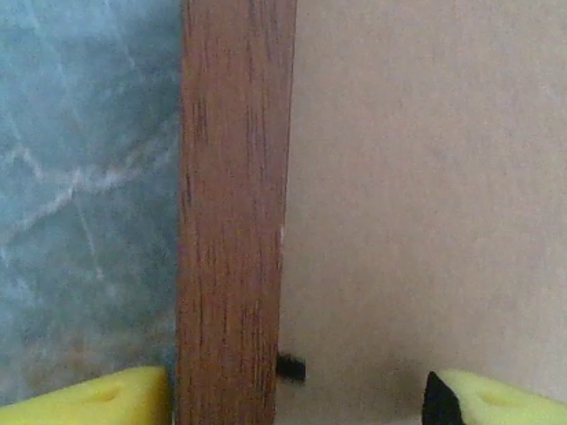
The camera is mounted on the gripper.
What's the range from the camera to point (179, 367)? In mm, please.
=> 77
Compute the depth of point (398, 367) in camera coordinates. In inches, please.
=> 3.8
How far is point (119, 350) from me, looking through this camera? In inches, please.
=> 3.7
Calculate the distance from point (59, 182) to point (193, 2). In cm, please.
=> 3.7
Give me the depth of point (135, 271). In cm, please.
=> 9.1
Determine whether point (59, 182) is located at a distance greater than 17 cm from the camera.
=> No
